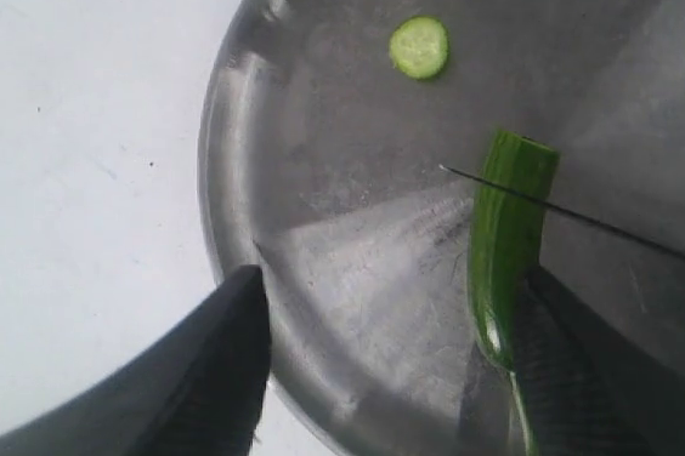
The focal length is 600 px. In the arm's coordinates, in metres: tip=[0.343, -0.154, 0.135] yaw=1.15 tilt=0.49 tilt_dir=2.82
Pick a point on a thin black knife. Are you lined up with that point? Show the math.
Thin black knife: pixel (548, 206)
Where the gripper would land: (401, 271)
Gap right in the image ≈ 0.056 m
Gap up in the image ≈ 0.025 m
Image right, in the arm's axes = (cos(yaw), sin(yaw)) = (cos(1.15), sin(1.15)) = (0.408, 0.913)
Image up, in the arm's axes = (-sin(yaw), cos(yaw)) = (-0.913, 0.408)
Move = gap right × image right + gap up × image up = 0.056 × (0.408, 0.913) + 0.025 × (-0.913, 0.408) = (0.000, 0.061) m
Goal = tip + move = (0.343, -0.154) + (0.000, 0.061) = (0.343, -0.093) m
Distance to move = √(0.000² + 0.061²) = 0.061 m
Lined up (within 0.02 m)? 0.061 ≥ 0.02, so no
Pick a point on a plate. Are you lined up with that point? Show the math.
Plate: pixel (605, 12)
Where the gripper would land: (401, 271)
Gap right in the image ≈ 0.080 m
Gap up in the image ≈ 0.101 m
Image right, in the arm's axes = (cos(yaw), sin(yaw)) = (cos(1.15), sin(1.15)) = (0.408, 0.913)
Image up, in the arm's axes = (-sin(yaw), cos(yaw)) = (-0.913, 0.408)
Move = gap right × image right + gap up × image up = 0.080 × (0.408, 0.913) + 0.101 × (-0.913, 0.408) = (-0.060, 0.114) m
Goal = tip + move = (0.343, -0.154) + (-0.060, 0.114) = (0.283, -0.040) m
Distance to move = √((-0.060)² + 0.114²) = 0.129 m
Lined up (within 0.02 m)? 0.129 ≥ 0.02, so no
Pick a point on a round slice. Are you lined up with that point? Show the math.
Round slice: pixel (418, 43)
Where the gripper would land: (401, 271)
Gap right in the image ≈ 0.007 m
Gap up in the image ≈ 0.089 m
Image right, in the arm's axes = (cos(yaw), sin(yaw)) = (cos(1.15), sin(1.15)) = (0.408, 0.913)
Image up, in the arm's axes = (-sin(yaw), cos(yaw)) = (-0.913, 0.408)
Move = gap right × image right + gap up × image up = 0.007 × (0.408, 0.913) + 0.089 × (-0.913, 0.408) = (-0.078, 0.043) m
Goal = tip + move = (0.343, -0.154) + (-0.078, 0.043) = (0.265, -0.111) m
Distance to move = √((-0.078)² + 0.043²) = 0.089 m
Lined up (within 0.02 m)? 0.089 ≥ 0.02, so no
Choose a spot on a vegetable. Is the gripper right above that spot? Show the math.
Vegetable: pixel (508, 222)
Where the gripper would land: (401, 271)
Gap right in the image ≈ 0.038 m
Gap up in the image ≈ 0.019 m
Image right, in the arm's axes = (cos(yaw), sin(yaw)) = (cos(1.15), sin(1.15)) = (0.408, 0.913)
Image up, in the arm's axes = (-sin(yaw), cos(yaw)) = (-0.913, 0.408)
Move = gap right × image right + gap up × image up = 0.038 × (0.408, 0.913) + 0.019 × (-0.913, 0.408) = (-0.002, 0.042) m
Goal = tip + move = (0.343, -0.154) + (-0.002, 0.042) = (0.341, -0.112) m
Distance to move = √((-0.002)² + 0.042²) = 0.042 m
Lined up (within 0.02 m)? 0.042 ≥ 0.02, so no
